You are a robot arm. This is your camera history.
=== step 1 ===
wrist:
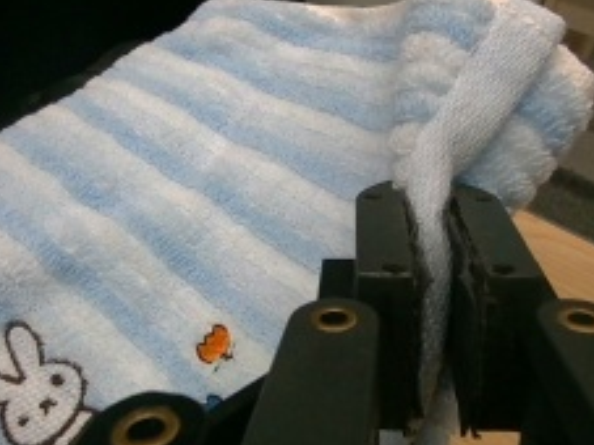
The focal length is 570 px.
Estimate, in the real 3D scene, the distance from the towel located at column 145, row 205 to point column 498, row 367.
0.108 metres
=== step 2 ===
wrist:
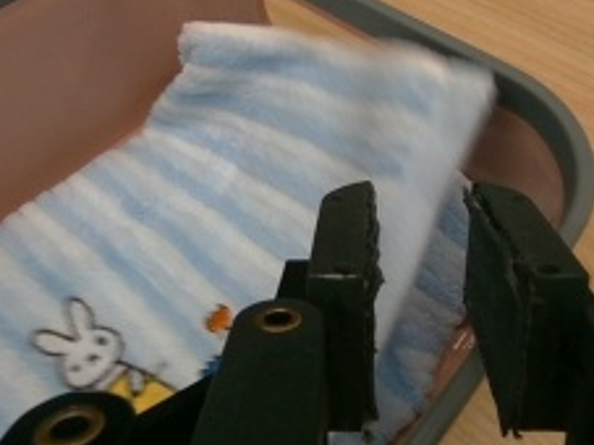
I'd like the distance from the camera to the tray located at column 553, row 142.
0.136 metres
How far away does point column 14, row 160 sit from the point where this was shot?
0.229 metres
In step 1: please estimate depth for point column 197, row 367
0.118 metres
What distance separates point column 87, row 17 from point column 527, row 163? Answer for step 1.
1.509 metres
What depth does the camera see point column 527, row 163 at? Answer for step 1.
0.119 metres
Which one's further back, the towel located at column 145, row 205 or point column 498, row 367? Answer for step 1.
The towel located at column 145, row 205
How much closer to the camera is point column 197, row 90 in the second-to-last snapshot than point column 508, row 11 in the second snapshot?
0.104 metres
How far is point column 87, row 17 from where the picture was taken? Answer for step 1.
1.435 metres
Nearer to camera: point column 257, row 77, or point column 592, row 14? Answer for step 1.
Point column 257, row 77
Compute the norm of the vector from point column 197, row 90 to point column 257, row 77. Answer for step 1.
0.020 metres
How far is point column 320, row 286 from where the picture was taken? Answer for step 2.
0.076 metres
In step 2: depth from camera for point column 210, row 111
0.219 metres
